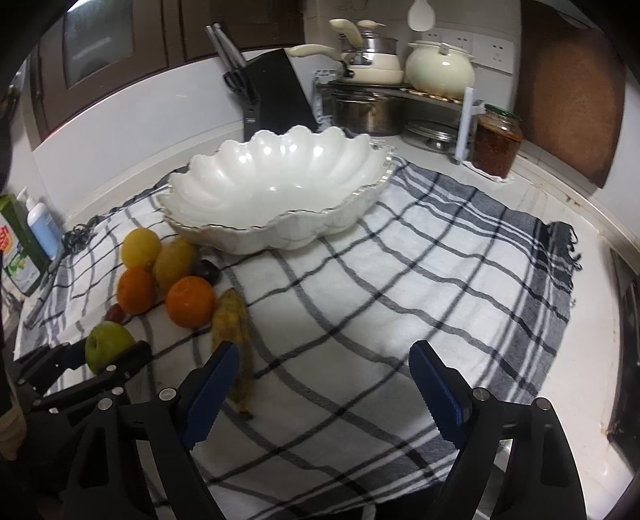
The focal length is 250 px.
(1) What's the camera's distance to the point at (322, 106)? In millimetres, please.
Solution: 555 millimetres.
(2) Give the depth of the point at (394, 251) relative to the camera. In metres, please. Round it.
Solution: 0.25 metres.
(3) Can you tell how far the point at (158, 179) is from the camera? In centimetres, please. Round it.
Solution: The point at (158, 179) sits about 44 centimetres away.
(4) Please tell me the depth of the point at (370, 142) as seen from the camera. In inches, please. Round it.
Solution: About 12 inches from the camera.
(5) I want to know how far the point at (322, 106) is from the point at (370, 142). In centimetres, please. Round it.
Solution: It's about 38 centimetres.
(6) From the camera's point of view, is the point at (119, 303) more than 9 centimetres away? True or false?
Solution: True.
